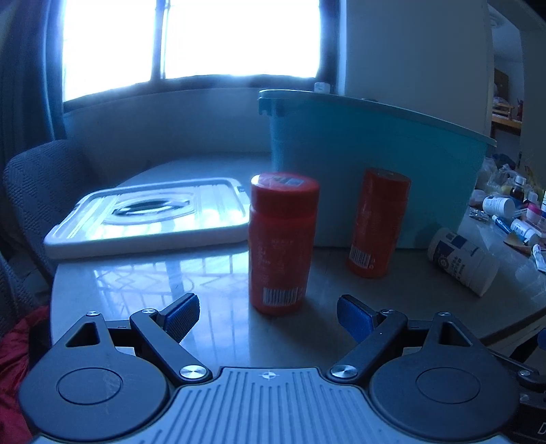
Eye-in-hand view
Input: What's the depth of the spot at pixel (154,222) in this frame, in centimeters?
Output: 32.0 centimeters
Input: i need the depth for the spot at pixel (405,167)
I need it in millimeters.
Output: 239 millimeters
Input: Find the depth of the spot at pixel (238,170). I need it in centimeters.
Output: 63.2 centimeters
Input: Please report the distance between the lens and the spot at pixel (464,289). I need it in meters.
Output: 0.230 meters
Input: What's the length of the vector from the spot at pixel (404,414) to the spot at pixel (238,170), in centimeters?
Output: 63.7 centimeters
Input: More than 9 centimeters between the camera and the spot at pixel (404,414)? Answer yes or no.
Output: No
